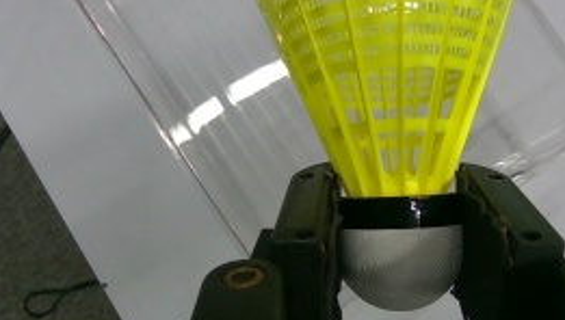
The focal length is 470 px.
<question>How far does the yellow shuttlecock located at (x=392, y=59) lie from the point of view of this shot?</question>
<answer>7.4 cm</answer>
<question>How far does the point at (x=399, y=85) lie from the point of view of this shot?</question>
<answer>7.4 cm</answer>
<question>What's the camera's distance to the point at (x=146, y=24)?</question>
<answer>28.2 cm</answer>
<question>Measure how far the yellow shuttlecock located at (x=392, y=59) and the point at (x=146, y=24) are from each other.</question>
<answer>23.6 cm</answer>
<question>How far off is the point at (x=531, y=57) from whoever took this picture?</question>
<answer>26.1 cm</answer>
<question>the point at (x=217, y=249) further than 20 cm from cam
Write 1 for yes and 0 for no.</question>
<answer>1</answer>
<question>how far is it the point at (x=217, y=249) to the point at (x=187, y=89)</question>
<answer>9.0 cm</answer>
